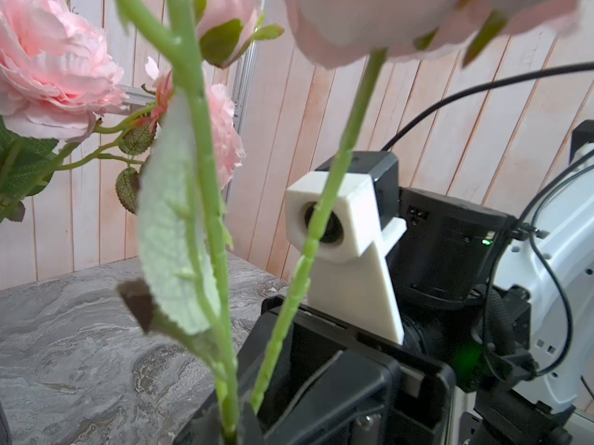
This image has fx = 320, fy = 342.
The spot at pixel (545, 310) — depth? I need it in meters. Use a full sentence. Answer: Measured from the camera, the spot at pixel (545, 310) is 0.274 meters away.
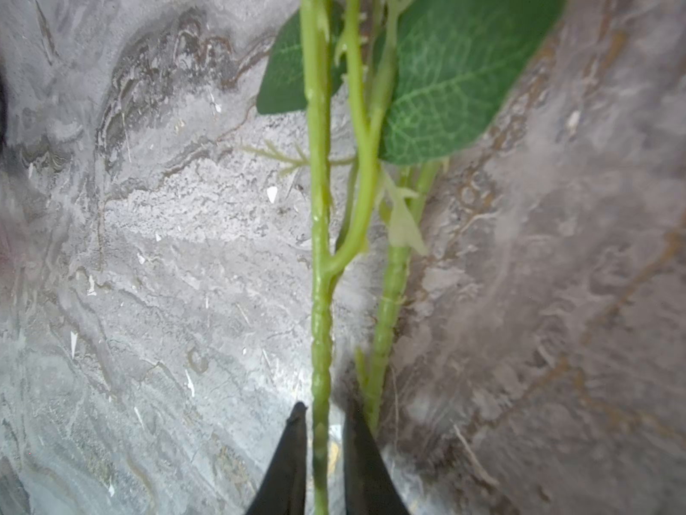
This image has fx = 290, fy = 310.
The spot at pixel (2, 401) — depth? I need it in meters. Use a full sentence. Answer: Measured from the camera, the spot at pixel (2, 401) is 0.270 meters away.
